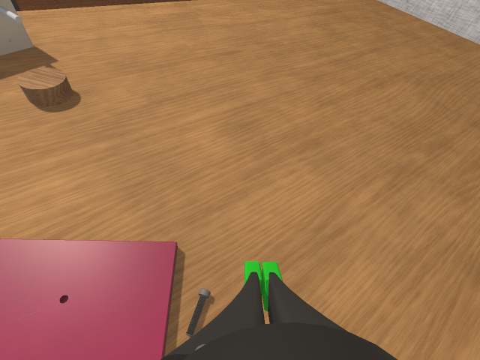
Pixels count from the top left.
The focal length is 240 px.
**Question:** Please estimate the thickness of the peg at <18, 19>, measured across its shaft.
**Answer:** Roughly 0.7 centimeters

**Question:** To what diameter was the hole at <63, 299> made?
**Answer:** Roughly 0.5 centimeters

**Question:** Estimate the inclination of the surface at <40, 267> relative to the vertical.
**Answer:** Roughly 90 degrees

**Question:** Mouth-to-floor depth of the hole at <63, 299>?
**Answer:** Roughly 0.5 centimeters

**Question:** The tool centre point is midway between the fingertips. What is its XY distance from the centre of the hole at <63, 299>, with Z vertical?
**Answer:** Roughly 11.1 centimeters

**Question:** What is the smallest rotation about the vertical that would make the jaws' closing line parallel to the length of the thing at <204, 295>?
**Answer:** Roughly 74 degrees

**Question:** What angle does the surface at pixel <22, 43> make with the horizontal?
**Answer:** Roughly 90 degrees

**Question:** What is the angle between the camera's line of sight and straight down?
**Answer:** Roughly 39 degrees

